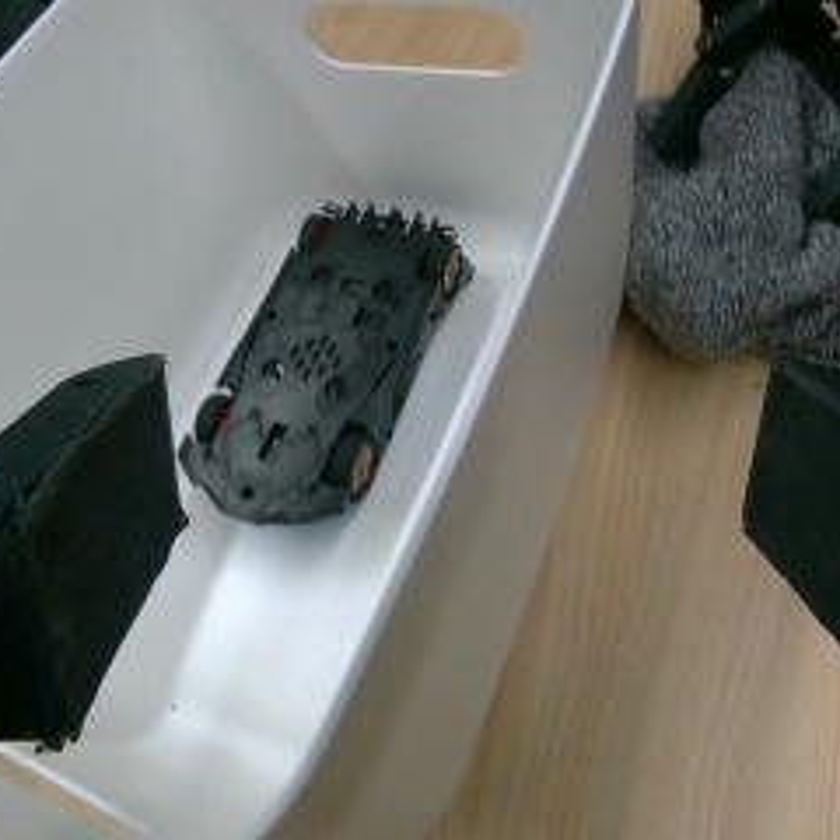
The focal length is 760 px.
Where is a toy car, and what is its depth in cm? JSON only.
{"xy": [320, 365], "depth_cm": 28.6}
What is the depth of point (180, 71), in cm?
28.0
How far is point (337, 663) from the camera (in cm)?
26.8
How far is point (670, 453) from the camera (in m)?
0.28
